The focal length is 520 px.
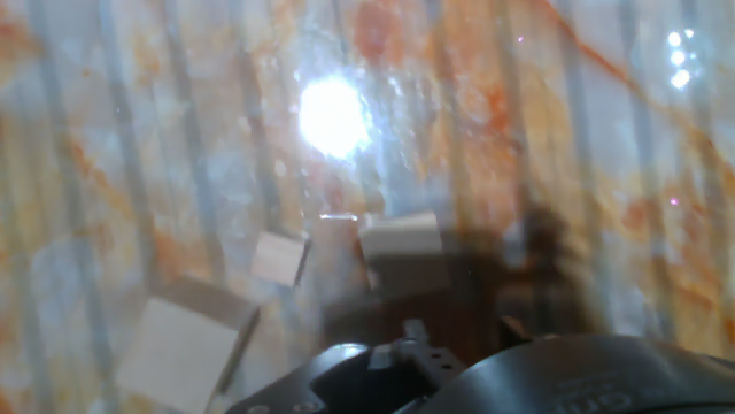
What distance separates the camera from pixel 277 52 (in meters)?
0.365

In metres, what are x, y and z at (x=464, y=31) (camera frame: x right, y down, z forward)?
(0.063, -0.125, 0.368)

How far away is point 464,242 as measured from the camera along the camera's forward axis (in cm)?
37.6

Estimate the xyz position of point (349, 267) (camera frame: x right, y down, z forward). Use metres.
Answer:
(-0.018, 0.042, 0.375)

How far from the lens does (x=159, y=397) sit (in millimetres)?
312

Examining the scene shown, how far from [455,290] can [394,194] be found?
8.3 cm

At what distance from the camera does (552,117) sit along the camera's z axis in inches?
14.70

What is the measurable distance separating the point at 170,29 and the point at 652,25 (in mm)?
341

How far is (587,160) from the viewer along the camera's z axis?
37.6cm

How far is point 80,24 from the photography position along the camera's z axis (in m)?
0.361

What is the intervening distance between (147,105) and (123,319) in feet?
0.499

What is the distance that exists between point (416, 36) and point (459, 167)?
0.097 m

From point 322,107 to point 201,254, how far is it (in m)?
0.135

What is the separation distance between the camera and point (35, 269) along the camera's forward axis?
14.47 inches

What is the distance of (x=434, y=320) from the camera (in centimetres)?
37.9

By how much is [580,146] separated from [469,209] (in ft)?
0.302

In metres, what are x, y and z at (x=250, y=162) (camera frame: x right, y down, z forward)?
(-0.088, -0.033, 0.368)

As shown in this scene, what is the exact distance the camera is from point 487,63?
370 millimetres
